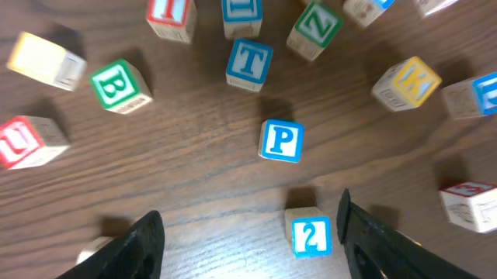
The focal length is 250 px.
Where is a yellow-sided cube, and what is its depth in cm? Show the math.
Position in the image: (409, 81)
Endpoints: (389, 70), (423, 101)
Size in the image = sqrt((423 - 389)**2 + (101 - 70)**2) = 46 px
Actual size ~ 3.7 cm
Distance = focal length * actual size / size in the image = 250 * 3.7 / 46 = 20.1 cm
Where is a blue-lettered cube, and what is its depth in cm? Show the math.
Position in the image: (251, 57)
Endpoints: (229, 59), (268, 70)
Size in the image = sqrt((268 - 229)**2 + (70 - 59)**2) = 41 px
Actual size ~ 3.1 cm
Distance = focal length * actual size / size in the image = 250 * 3.1 / 41 = 18.9 cm
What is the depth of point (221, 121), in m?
0.220
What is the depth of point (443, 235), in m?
0.227
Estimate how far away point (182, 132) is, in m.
0.218
